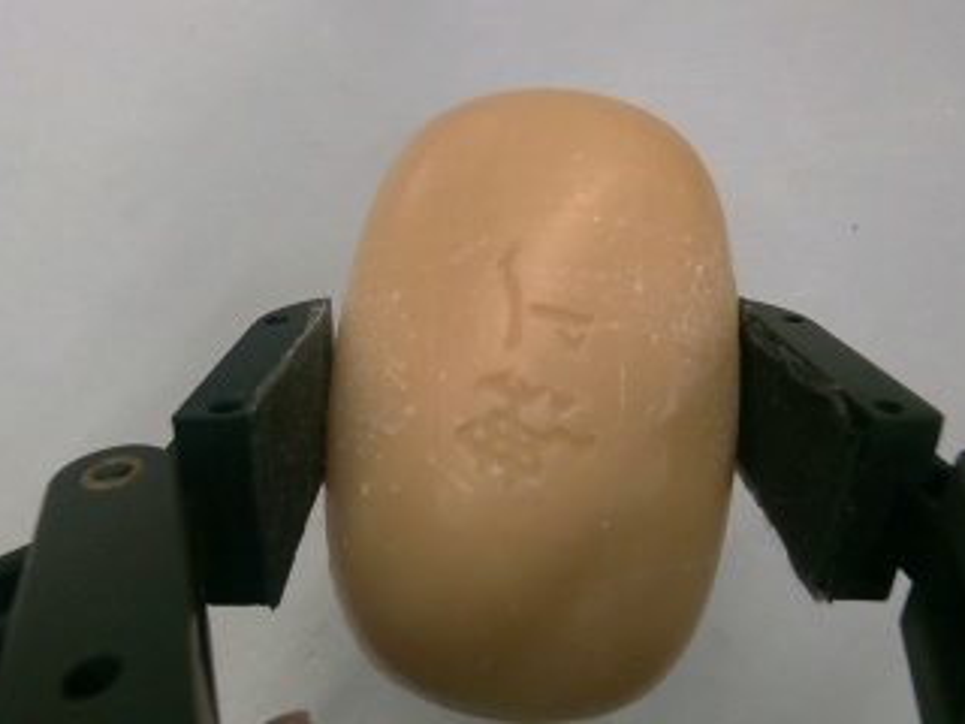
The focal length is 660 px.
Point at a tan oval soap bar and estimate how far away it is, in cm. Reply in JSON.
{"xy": [535, 384], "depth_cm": 8.4}
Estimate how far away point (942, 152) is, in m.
0.17
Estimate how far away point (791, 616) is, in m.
0.15
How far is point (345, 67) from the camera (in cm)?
18.4
